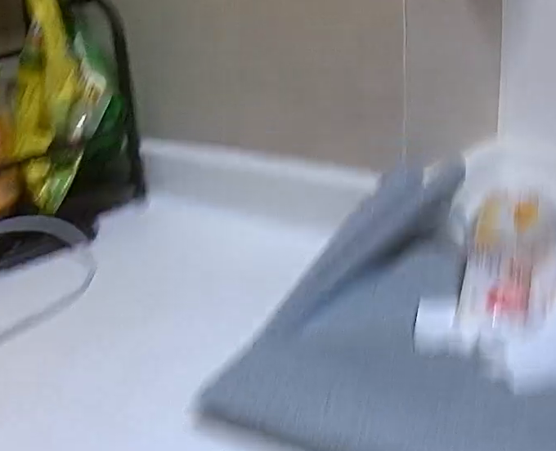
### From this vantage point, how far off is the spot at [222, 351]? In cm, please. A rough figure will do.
37 cm.

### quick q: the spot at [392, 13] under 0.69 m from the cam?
Yep.

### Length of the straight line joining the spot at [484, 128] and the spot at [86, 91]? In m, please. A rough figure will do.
0.39 m.

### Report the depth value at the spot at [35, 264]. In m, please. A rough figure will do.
0.51 m.

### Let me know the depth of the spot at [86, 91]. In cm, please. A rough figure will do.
55 cm.

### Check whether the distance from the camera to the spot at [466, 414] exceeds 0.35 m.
Nope.

